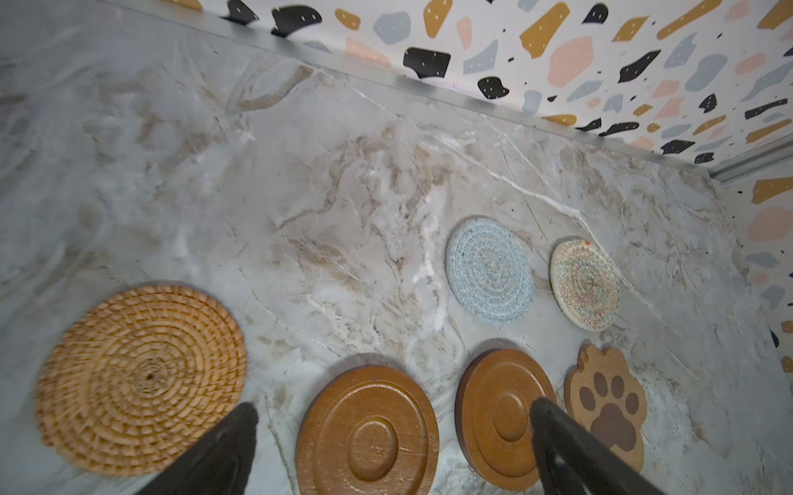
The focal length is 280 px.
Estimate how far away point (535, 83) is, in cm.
36.8
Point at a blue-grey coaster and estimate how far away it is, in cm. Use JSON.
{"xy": [488, 272], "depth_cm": 28.7}
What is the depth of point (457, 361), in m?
0.258
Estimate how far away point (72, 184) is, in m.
0.191
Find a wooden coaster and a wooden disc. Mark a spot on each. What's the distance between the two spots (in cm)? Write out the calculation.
Wooden coaster: pixel (502, 382), depth ≈ 26.1 cm
Wooden disc: pixel (367, 442), depth ≈ 21.3 cm
Gap across the image ≈ 12.4 cm
Depth gap = 26.1 - 21.3 = 4.8 cm
Total distance = √(gap across the image² + depth gap²) = √(12.4² + 4.8²) = 13.3 cm
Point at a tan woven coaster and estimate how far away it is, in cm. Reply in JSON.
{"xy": [141, 378], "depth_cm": 17.6}
